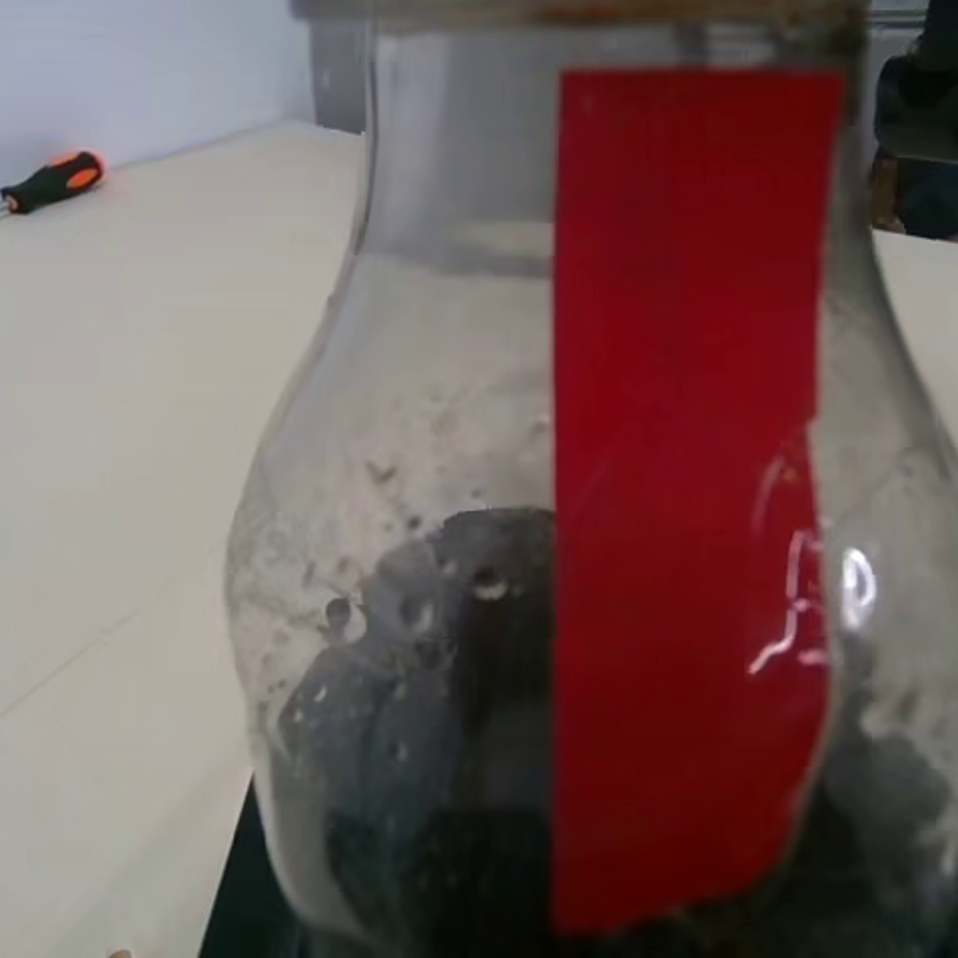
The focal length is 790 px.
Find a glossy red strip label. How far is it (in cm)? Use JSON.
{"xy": [695, 170], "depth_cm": 7.8}
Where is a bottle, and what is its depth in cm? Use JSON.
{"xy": [615, 589], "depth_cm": 7.4}
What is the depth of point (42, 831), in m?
0.193
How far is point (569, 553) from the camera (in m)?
0.076
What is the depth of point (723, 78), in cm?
7.5
